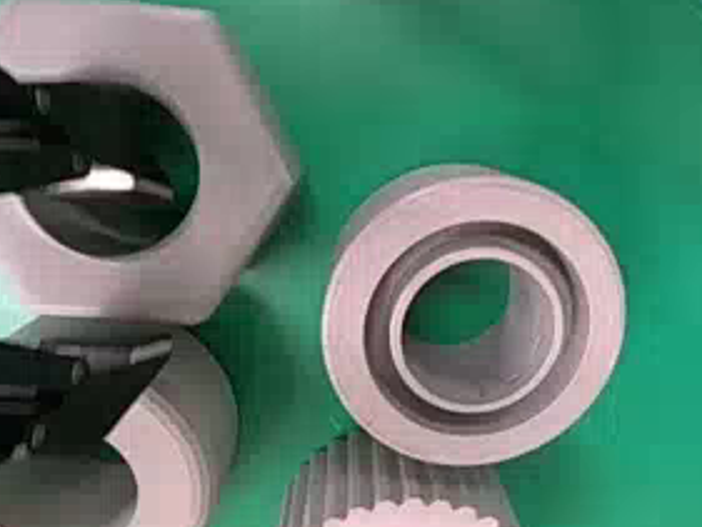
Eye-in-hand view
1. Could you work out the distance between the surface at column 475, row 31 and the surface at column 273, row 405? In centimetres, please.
17.3
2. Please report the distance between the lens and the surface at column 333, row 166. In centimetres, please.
21.0
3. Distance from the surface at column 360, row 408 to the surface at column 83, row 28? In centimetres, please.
14.5
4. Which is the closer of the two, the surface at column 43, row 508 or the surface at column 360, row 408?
surface at column 360, row 408
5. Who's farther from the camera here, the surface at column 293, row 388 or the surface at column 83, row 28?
surface at column 293, row 388
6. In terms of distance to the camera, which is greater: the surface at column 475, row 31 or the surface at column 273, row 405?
surface at column 273, row 405
